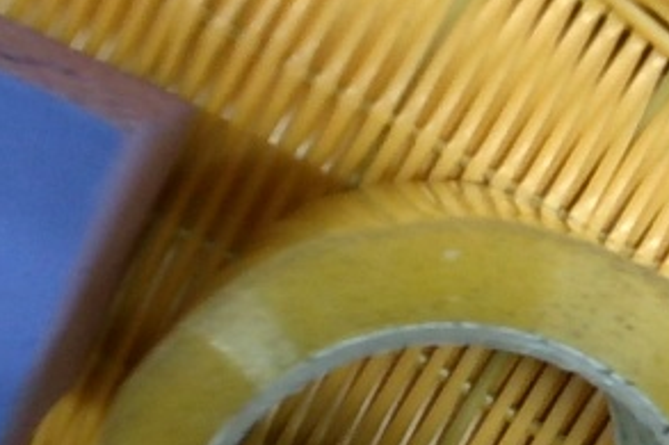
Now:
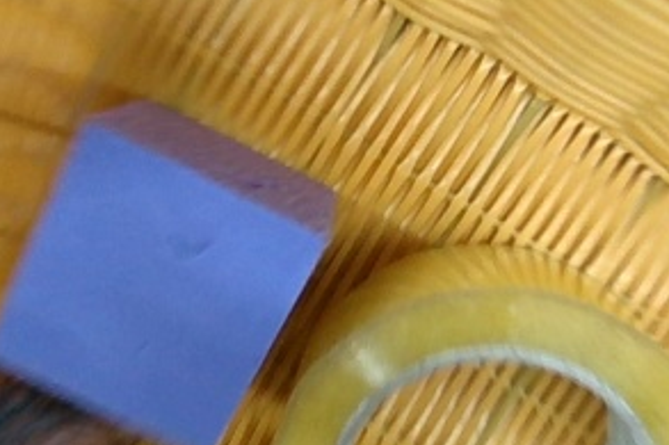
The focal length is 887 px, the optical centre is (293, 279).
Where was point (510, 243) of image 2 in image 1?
[457, 175]
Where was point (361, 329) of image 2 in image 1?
[213, 303]
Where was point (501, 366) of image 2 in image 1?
[454, 355]
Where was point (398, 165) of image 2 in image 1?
[286, 63]
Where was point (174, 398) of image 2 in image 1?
out of view
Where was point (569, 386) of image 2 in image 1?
[556, 380]
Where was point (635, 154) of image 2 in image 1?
[639, 28]
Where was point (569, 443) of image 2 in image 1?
out of view
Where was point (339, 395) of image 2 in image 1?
[183, 408]
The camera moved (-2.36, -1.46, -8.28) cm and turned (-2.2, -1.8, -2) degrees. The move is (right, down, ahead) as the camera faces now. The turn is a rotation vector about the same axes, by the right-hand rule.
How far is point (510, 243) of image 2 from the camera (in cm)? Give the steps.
Match in image 1: (457, 175)
Lens distortion: small
Corrected for the turn = (457, 175) rotated by (2.2, 1.8, 2) degrees = (491, 146)
Shift in y = 146 − 243 = -97 px
Pixels from centre = 146 − 279 = -133 px
Depth = (focal length × move down − pixels from centre × move ahead) ÷ shift = (887 × (-1.46) − (-133) × (-8.28)) ÷ (-97) = (-1295.02 − 1101.24) ÷ (-97) = -2396.26 ÷ (-97) = 24.7 cm
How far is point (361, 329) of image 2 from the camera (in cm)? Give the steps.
Match in image 1: (213, 303)
Lens distortion: small
Corrected for the turn = (213, 303) rotated by (2.2, 1.8, 2) degrees = (241, 267)
Shift in x = 241 − 361 = -120 px
Pixels from centre = 241 − 293 = -52 px
Depth = (focal length × move right − pixels from centre × move ahead) ÷ shift = (887 × (-2.36) − (-52) × (-8.28)) ÷ (-120) = (-2093.32 − 430.56) ÷ (-120) = -2523.88 ÷ (-120) = 21.0 cm
